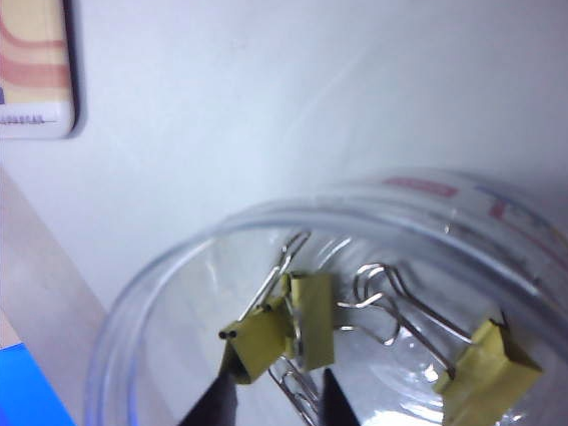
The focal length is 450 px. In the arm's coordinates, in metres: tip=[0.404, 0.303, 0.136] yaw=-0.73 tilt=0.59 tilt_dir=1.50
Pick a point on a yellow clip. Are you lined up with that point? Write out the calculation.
Yellow clip: pixel (496, 372)
Going straight down, the gripper lands at: (349, 312)
Gap right in the picture ≈ 0.042 m
Gap up in the picture ≈ -0.004 m
Picture right, in the arm's axes = (cos(yaw), sin(yaw)) = (cos(-0.73), sin(-0.73)) = (0.745, -0.667)
Picture up, in the arm's axes = (-sin(yaw), cos(yaw)) = (0.667, 0.745)
Move = gap right × picture right + gap up × picture up = 0.042 × (0.745, -0.667) + (-0.004) × (0.667, 0.745) = (0.029, -0.031) m
Target = tip + move = (0.404, 0.303) + (0.029, -0.031) = (0.433, 0.272) m
Distance to move = √(0.029² + (-0.031)²) = 0.042 m
Lined up (within 0.02 m)? 0.042 ≥ 0.02, so no
